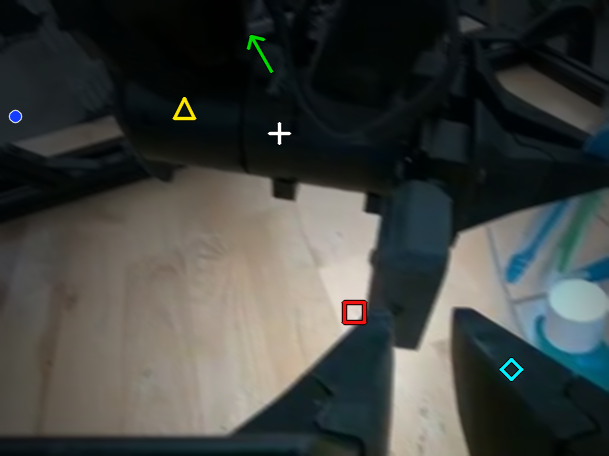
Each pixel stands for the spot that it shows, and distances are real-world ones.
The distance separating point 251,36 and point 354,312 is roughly 7.7 inches.
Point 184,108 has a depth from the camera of 8.2 inches.
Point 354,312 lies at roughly 13.5 inches from the camera.
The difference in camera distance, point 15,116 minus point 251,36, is 103.5 inches.
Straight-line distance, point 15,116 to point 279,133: 119.4 inches.
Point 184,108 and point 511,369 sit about 6.7 inches from each other.
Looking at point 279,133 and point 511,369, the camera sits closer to point 511,369.
